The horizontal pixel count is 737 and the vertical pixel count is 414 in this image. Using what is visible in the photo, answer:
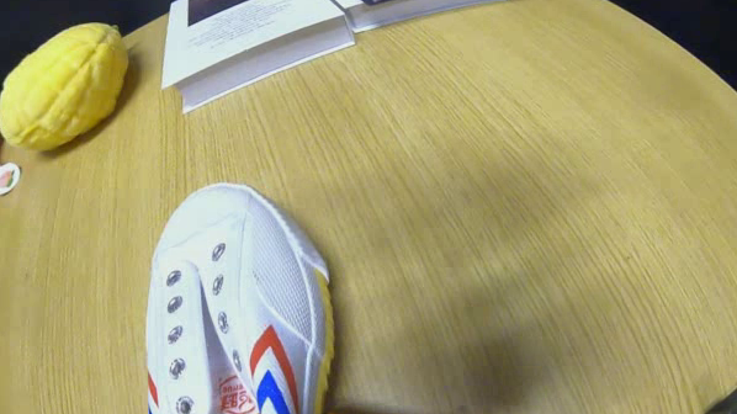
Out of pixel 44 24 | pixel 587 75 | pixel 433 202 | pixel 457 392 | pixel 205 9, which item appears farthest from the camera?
pixel 44 24

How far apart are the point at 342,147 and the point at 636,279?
199mm

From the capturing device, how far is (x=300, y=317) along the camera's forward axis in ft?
0.46

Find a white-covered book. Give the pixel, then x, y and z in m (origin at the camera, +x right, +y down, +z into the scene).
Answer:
(252, 28), at (-0.093, -0.184, 0.315)

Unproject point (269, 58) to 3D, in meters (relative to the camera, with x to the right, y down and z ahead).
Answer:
(-0.076, -0.144, 0.309)

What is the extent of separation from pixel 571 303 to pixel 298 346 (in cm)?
13.4

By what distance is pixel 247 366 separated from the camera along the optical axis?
123mm

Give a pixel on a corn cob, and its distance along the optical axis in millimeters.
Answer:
(64, 88), 295 millimeters

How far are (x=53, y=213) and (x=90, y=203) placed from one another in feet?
0.19

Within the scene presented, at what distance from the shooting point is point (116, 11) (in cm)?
50.5

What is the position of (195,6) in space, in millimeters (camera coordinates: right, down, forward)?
(-191, -287, 401)

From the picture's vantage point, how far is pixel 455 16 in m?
0.32

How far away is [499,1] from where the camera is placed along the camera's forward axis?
12.86 inches

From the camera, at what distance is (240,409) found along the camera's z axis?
0.12 meters

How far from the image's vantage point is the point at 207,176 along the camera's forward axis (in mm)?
272

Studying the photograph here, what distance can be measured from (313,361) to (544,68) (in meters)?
0.28

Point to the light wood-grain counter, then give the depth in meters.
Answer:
[545,201], 0.212 meters

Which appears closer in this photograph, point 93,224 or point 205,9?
point 93,224

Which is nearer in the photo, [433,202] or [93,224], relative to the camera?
[433,202]

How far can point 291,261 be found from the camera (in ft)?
0.52
